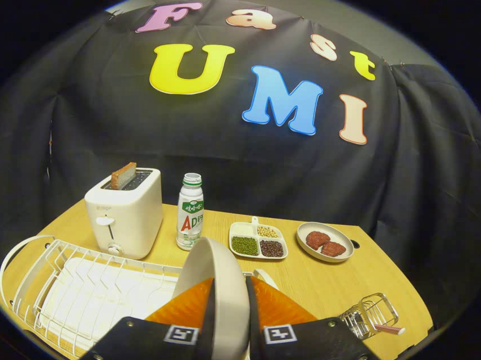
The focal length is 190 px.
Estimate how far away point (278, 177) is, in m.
0.757
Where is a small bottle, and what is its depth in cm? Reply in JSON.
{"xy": [190, 211], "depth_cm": 35.2}
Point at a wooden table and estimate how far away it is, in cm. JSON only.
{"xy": [320, 283], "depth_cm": 36.4}
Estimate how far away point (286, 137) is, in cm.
69.1
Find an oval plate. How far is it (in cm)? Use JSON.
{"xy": [313, 252], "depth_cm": 45.1}
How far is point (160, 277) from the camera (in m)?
0.311
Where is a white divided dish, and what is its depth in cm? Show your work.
Location: (257, 239)
Opposite edges: (228, 238), (284, 238)
Size in the image = 284 − 228 = 56 px
Actual size ≈ 15.7 cm
Depth = focal length × actual size / size in the image = 190 × 15.7 / 56 = 53.3 cm
